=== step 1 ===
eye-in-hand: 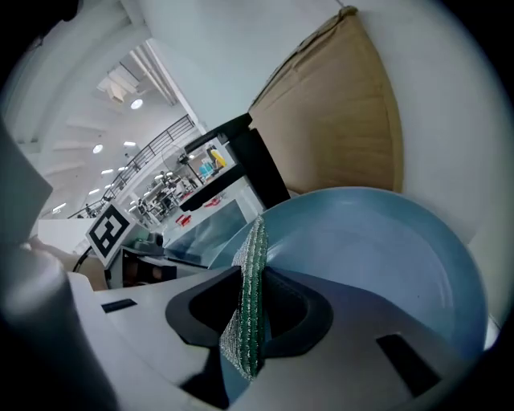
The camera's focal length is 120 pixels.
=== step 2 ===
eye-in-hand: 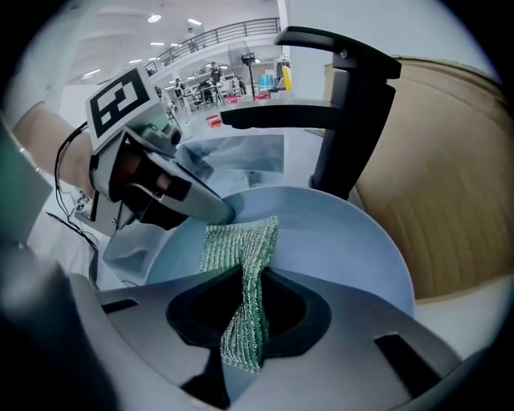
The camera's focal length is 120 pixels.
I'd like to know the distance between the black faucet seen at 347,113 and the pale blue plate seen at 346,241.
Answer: 12.3 centimetres.
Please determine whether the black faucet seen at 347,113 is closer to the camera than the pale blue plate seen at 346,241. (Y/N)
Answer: Y.
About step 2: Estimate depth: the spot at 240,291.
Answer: 9.0 centimetres.
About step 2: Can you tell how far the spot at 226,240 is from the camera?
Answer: 12.0 centimetres.
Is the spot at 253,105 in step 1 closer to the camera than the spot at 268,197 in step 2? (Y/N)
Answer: N.
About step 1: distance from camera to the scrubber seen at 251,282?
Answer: 9.0 centimetres.
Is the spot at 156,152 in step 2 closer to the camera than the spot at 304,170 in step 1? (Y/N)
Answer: Y.
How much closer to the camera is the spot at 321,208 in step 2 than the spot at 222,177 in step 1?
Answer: 3.9 centimetres.
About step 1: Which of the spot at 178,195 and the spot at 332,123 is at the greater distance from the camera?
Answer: The spot at 178,195.
